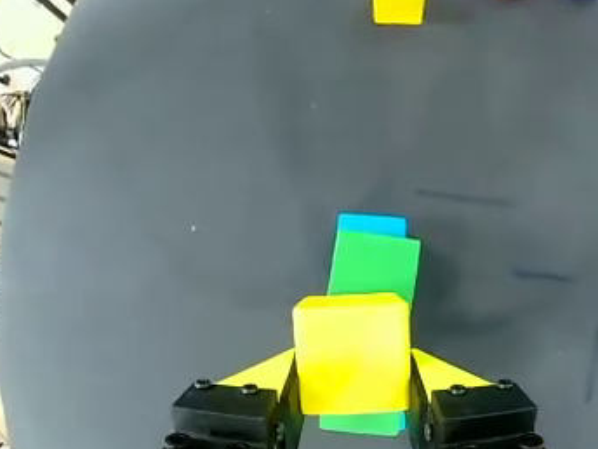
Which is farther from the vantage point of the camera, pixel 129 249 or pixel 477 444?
pixel 129 249

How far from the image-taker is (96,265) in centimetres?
22.4

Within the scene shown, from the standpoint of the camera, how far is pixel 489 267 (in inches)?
6.68

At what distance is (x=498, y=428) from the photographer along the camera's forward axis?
58mm

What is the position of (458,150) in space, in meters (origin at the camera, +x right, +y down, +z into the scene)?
(0.084, -0.040, 0.181)

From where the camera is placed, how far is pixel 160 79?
0.230 m

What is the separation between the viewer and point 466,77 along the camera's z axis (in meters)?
0.184

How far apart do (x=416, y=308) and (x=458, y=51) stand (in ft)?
0.498

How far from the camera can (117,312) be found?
21.6 centimetres

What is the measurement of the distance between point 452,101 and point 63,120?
0.292 metres

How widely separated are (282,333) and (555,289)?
0.150 meters

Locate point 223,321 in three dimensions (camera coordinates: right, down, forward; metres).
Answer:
(-0.043, 0.053, 0.198)

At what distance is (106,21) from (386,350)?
0.334 meters

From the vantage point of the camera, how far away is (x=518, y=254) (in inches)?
6.56

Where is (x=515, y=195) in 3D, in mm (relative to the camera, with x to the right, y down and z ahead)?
(114, -15, 170)

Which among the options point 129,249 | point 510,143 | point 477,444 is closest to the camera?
point 477,444

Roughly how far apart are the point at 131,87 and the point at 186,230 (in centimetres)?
12.0

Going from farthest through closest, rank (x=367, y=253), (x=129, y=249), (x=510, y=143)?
(x=129, y=249) > (x=510, y=143) > (x=367, y=253)

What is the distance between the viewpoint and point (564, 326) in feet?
0.509

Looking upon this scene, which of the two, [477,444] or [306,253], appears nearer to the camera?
[477,444]

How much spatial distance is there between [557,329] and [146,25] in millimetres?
350

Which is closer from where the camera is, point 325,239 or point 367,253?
point 367,253

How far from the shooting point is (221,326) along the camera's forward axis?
7.80 inches
